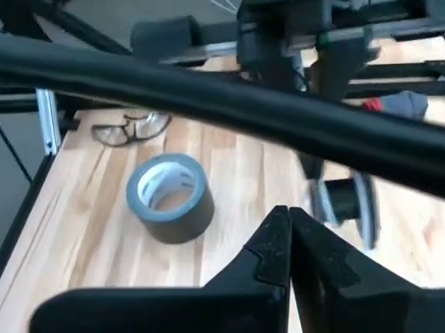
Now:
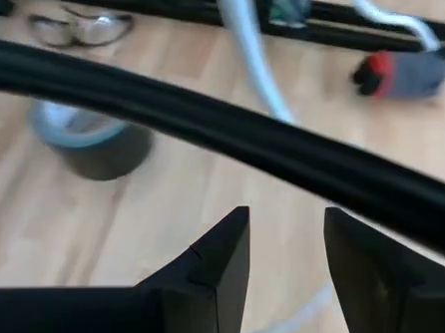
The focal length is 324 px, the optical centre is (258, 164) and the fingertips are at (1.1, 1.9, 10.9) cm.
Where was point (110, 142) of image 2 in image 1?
[191, 211]
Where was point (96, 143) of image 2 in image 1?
[183, 214]
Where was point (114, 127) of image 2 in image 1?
[192, 199]
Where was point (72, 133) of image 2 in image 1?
[161, 209]
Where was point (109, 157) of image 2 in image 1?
[190, 223]
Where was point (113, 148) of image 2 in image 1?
[193, 215]
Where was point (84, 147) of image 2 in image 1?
[175, 218]
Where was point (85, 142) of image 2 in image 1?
[175, 214]
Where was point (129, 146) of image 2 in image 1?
[202, 211]
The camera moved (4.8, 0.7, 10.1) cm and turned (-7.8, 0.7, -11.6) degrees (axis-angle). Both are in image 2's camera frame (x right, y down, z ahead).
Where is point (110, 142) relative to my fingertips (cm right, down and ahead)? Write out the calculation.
In image 1: (191, 211)
Lens distortion: small
With the camera's turn undone = (191, 211) rotated by (7.8, -0.7, 11.6) degrees = (184, 152)
Shift in x = 184 - 110 = 74 px
Pixels from centre = 184 - 258 = -74 px
Depth = (focal length × move right - pixels from centre × move ahead) / shift = (324 × 4.8 - (-74) × 10.1) / 74 = (1555.2 - (-747.4)) / 74 = 2302.6 / 74 = 31.1 cm
Right of the camera ≈ -14.4 cm
Down from the camera ≈ -2.2 cm
Offset = (right, down, depth) - fingertips = (-14.4, -2.2, 31.1) - (1.1, 1.9, 10.9) = (-15.5, -4.1, 20.2) cm
Would closing now pinch that exact spot? no
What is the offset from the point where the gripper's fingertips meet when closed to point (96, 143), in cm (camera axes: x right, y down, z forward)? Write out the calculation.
In image 1: (183, 214)
Lens distortion: small
With the camera's turn undone = (183, 214) rotated by (7.8, -0.7, 11.6) degrees = (175, 154)
Shift in x = 175 - 96 = 79 px
Pixels from centre = 175 - 258 = -83 px
Depth = (focal length × move right - pixels from centre × move ahead) / shift = (324 × 4.8 - (-83) × 10.1) / 79 = (1555.2 - (-838.3)) / 79 = 2393.5 / 79 = 30.3 cm
Right of the camera ≈ -15.3 cm
Down from the camera ≈ -2.0 cm
Offset = (right, down, depth) - fingertips = (-15.3, -2.0, 30.3) - (1.1, 1.9, 10.9) = (-16.4, -3.9, 19.4) cm
Would closing now pinch that exact spot? no
